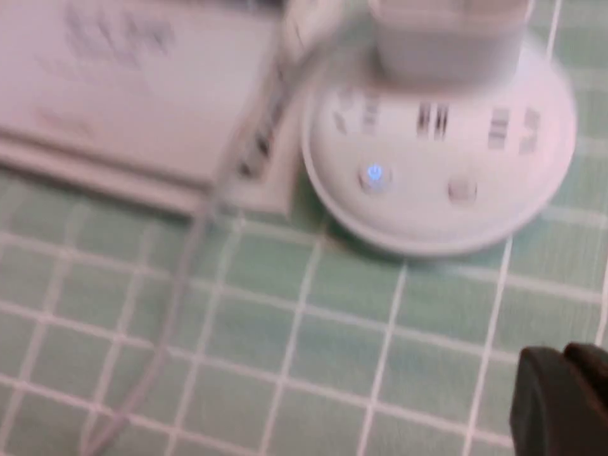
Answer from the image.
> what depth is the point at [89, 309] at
33.1 centimetres
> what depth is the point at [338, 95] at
29.9 centimetres
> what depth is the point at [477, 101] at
28.1 centimetres
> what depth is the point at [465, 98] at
28.3 centimetres
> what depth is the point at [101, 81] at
32.8 centimetres
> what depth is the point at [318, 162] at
29.4 centimetres
